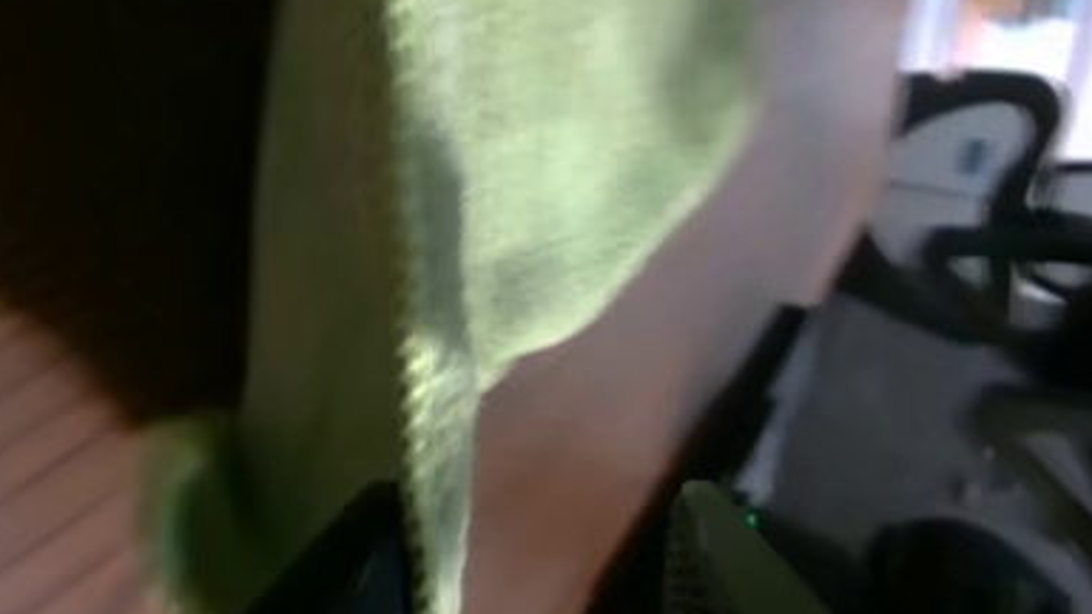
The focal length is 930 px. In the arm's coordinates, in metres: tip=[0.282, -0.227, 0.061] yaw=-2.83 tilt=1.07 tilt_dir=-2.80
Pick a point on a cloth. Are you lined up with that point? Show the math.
Cloth: pixel (555, 1)
Where the gripper would land if lowered straight down: (47, 327)
Error right in the image ≈ 0.140 m
Error up in the image ≈ 0.019 m
Image right, in the arm's axes = (cos(yaw), sin(yaw)) = (cos(-2.83), sin(-2.83)) = (-0.952, -0.307)
Image up, in the arm's axes = (-sin(yaw), cos(yaw)) = (0.307, -0.952)
Move = error right × image right + error up × image up = 0.140 × (-0.952, -0.307) + 0.019 × (0.307, -0.952) = (-0.127, -0.061) m
New position = tip + move = (0.282, -0.227) + (-0.127, -0.061) = (0.155, -0.288) m
Length of the move = √((-0.127)² + (-0.061)²) = 0.141 m
Lined up (within 0.02 m)? 0.141 ≥ 0.02, so no
